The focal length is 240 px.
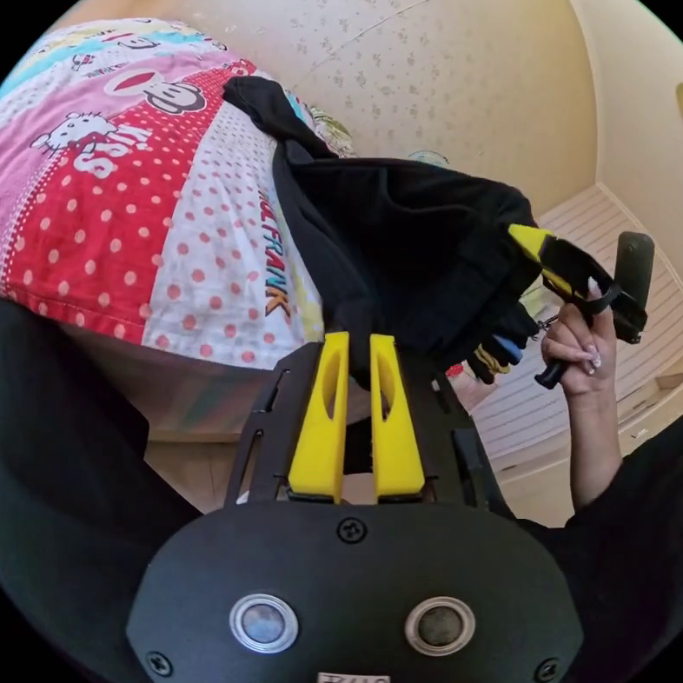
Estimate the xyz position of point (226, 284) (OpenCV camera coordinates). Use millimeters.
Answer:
(-108, -52, 214)

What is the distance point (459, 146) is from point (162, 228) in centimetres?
218.1

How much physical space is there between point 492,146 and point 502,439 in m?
2.77

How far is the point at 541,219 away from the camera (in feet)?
6.41

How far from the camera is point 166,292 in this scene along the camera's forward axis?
0.18 m

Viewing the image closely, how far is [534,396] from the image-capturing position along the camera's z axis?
1.90 metres

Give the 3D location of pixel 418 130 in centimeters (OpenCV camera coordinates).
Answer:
(51.8, -152.6, 132.4)

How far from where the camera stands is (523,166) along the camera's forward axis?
149.8cm

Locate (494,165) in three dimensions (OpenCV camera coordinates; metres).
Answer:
(1.292, -1.545, 1.539)

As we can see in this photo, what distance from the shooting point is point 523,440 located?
1.92 meters

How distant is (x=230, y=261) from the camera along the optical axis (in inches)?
8.84

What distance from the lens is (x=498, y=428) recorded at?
2.12 m

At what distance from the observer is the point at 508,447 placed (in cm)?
201.9

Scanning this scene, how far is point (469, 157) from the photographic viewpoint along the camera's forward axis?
1.50m
